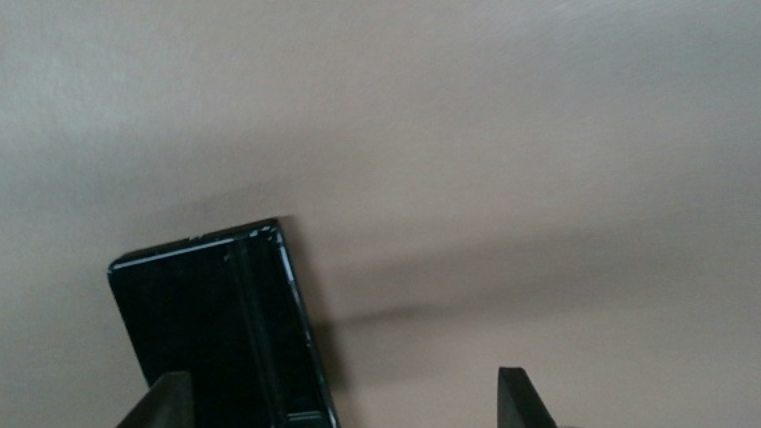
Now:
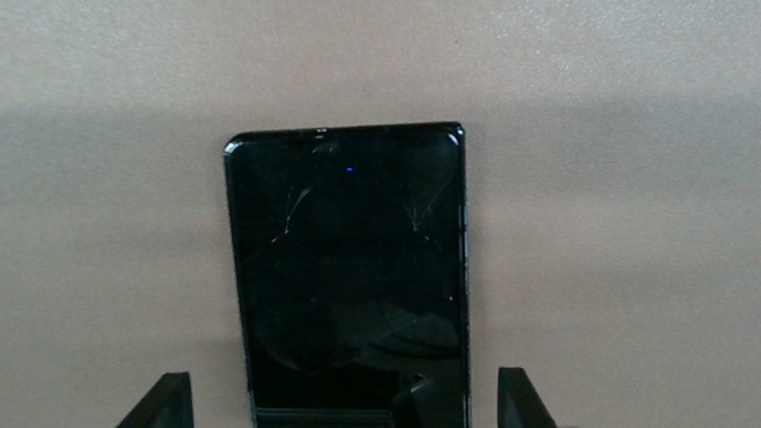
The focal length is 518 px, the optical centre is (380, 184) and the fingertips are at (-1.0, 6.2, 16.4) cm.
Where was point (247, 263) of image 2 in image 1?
[142, 350]
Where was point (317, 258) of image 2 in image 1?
[192, 338]
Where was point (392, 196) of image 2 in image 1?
[238, 285]
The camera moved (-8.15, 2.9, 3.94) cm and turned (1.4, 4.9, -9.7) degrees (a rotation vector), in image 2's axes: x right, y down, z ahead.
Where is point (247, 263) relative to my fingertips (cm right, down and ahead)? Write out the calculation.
Same point in image 1: (142, 350)
Lens distortion: small
With the camera's turn undone = (142, 350) rotated by (-1.4, -4.9, 9.7) degrees = (57, 323)
Disparity in x = 57 - 247 = -190 px
Pixels from centre = 57 - 380 = -323 px
Depth = (focal length * move right - pixels from centre * move ahead) / disparity = (518 * (-8.15) - (-323) * 3.94) / (-190) = (-4221.7 - (-1272.62)) / (-190) = -2949.08 / (-190) = 15.5 cm
Right of the camera = (x - centre x) * depth / focal length = (247 - 380) * 15.5 / 518 = -4.0 cm
Down from the camera = (y - centre y) * depth / focal length = (263 - 184) * 15.5 / 518 = 2.4 cm
From the fingertips = (right, down, depth) - fingertips = (-4.0, 2.4, 15.5) - (-1.0, 6.2, 16.4) = (-3.0, -3.8, -0.9) cm
If I closed now, would that point be between the fingertips? no
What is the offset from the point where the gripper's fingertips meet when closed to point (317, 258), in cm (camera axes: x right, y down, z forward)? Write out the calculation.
Same point in image 1: (192, 338)
Lens distortion: small
With the camera's turn undone = (192, 338) rotated by (-1.4, -4.9, 9.7) degrees = (113, 319)
Disparity in x = 113 - 317 = -204 px
Pixels from centre = 113 - 380 = -267 px
Depth = (focal length * move right - pixels from centre * move ahead) / disparity = (518 * (-8.15) - (-267) * 3.94) / (-204) = (-4221.7 - (-1051.98)) / (-204) = -3169.72 / (-204) = 15.5 cm
Right of the camera = (x - centre x) * depth / focal length = (317 - 380) * 15.5 / 518 = -1.9 cm
Down from the camera = (y - centre y) * depth / focal length = (258 - 184) * 15.5 / 518 = 2.2 cm
From the fingertips = (right, down, depth) - fingertips = (-1.9, 2.2, 15.5) - (-1.0, 6.2, 16.4) = (-0.9, -4.0, -0.9) cm
If I closed now, would that point be between the fingertips? no
